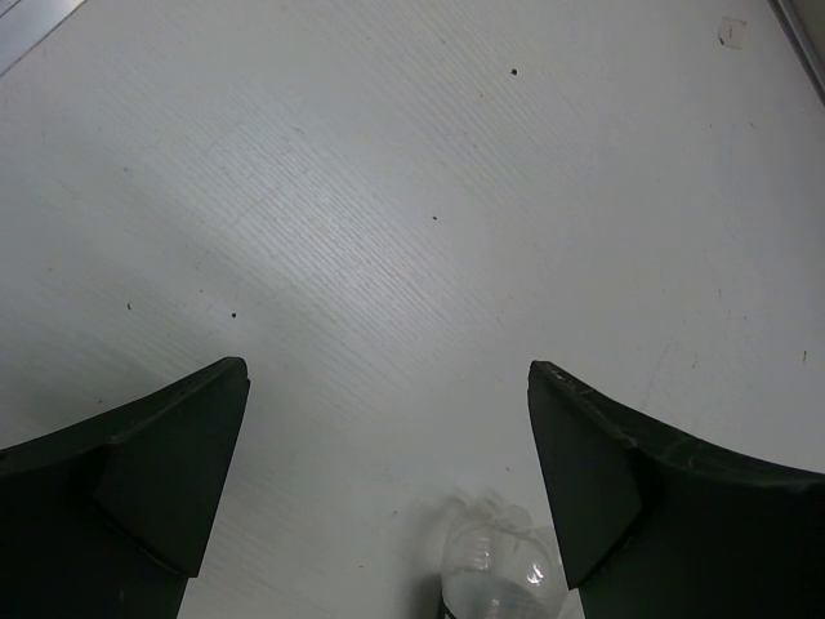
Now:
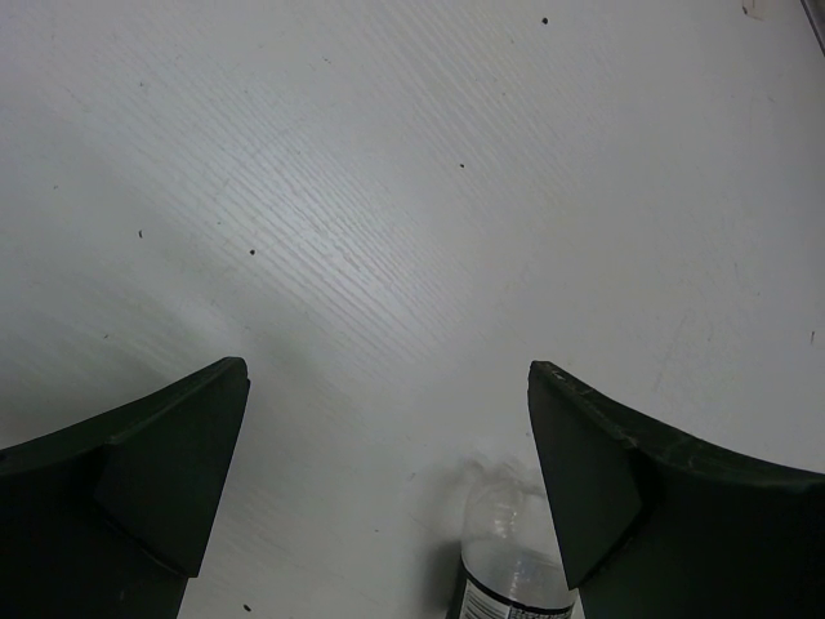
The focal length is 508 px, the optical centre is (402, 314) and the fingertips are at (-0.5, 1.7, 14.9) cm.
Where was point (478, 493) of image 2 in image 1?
[459, 528]
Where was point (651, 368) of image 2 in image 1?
[634, 397]
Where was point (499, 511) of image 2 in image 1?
[479, 544]
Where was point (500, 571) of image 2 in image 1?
[478, 604]
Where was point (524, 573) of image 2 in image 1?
[500, 605]
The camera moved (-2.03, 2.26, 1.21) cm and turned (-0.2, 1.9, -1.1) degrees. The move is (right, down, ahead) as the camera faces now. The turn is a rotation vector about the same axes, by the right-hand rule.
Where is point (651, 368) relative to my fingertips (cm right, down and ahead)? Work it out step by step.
Same point in image 1: (634, 397)
Lens distortion: small
With the camera's turn undone = (634, 397) rotated by (0.2, -1.9, 1.1) degrees = (612, 398)
Parallax in x = 612 − 651 = -39 px
Pixels from centre = 612 − 402 = 210 px
Depth = (focal length × move right − pixels from centre × move ahead) ÷ parallax = (508 × (-2.03) − 210 × 1.21) ÷ (-39) = (-1031.24 − 254.1) ÷ (-39) = -1285.34 ÷ (-39) = 33.0 cm
Right of the camera = (x − centre x) × depth ÷ focal length = (651 − 402) × 33.0 ÷ 508 = 16.2 cm
Down from the camera = (y − centre y) × depth ÷ focal length = (368 − 314) × 33.0 ÷ 508 = 3.5 cm
Offset = (right, down, depth) − fingertips = (16.2, 3.5, 33.0) − (-0.5, 1.7, 14.9) = (16.7, 1.8, 18.1) cm
Between the fingers? no
